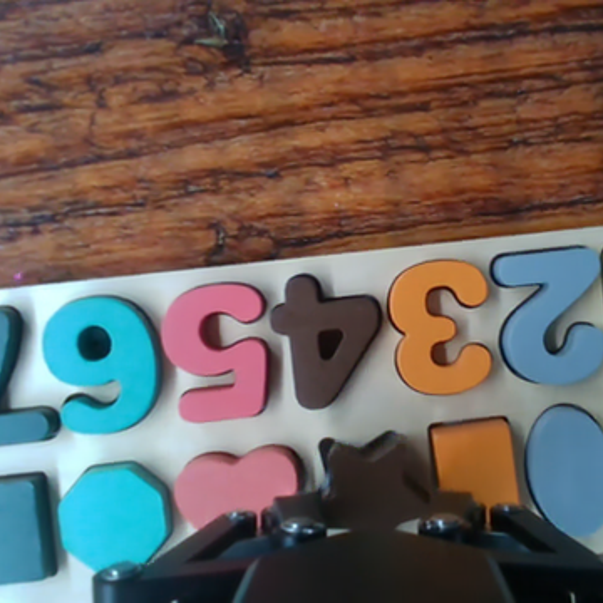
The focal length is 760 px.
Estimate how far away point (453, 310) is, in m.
0.25
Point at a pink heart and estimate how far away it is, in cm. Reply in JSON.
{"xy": [223, 484], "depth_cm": 24.4}
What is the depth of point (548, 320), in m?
0.25
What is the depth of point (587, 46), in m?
0.27
